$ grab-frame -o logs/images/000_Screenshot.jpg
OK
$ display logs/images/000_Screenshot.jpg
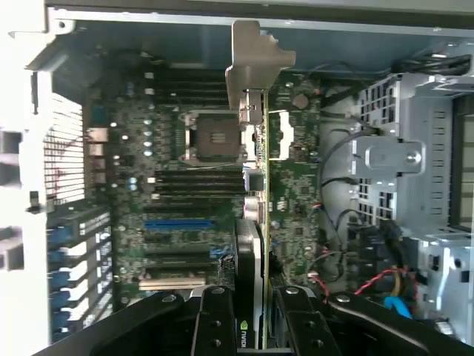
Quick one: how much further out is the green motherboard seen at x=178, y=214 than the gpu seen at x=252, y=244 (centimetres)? ~26.2 cm
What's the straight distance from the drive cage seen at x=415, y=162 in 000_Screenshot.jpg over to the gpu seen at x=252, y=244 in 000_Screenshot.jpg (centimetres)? ~29.2 cm
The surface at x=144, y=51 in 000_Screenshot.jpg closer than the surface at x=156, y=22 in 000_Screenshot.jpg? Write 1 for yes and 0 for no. 0
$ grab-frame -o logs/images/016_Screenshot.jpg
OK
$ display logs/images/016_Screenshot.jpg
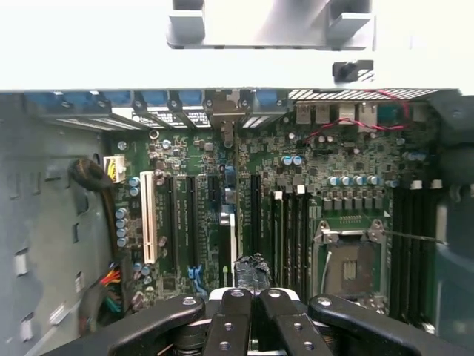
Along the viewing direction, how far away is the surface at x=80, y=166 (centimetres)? ~21.5 cm
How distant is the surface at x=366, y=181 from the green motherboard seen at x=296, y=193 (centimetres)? ~7.6 cm
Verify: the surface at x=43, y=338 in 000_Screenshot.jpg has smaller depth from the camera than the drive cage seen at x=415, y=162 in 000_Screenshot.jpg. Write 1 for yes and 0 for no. 1
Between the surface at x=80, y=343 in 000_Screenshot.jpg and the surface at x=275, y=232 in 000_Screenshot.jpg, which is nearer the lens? the surface at x=80, y=343 in 000_Screenshot.jpg
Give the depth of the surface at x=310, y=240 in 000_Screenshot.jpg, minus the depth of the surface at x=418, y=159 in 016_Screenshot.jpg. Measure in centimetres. 12.8 cm
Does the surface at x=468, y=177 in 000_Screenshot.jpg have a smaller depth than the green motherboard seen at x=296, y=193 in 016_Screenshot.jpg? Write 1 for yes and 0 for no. 0
